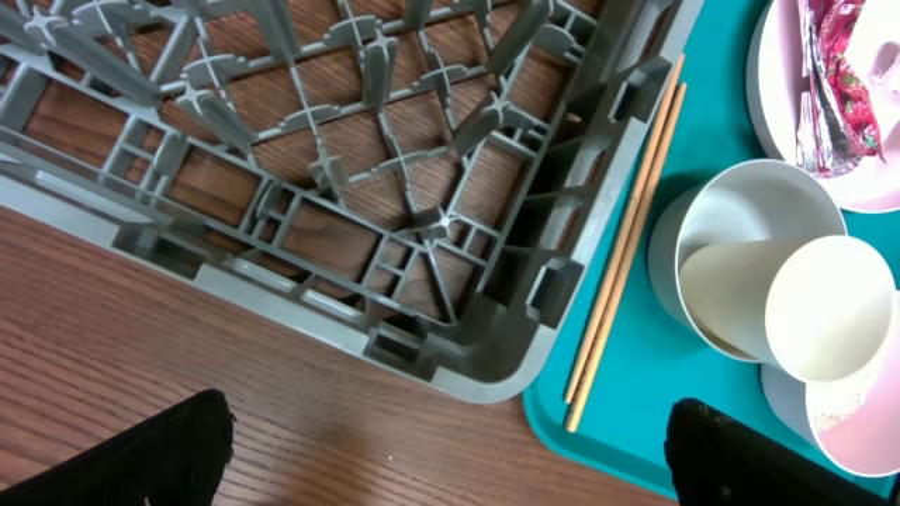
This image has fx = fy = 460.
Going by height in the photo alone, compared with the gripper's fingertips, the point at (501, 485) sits lower.
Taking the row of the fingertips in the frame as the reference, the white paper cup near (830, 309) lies above it.
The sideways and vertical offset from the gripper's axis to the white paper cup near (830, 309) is 19.1 cm to the right and 5.3 cm down.
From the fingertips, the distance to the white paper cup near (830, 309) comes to 23.3 cm.
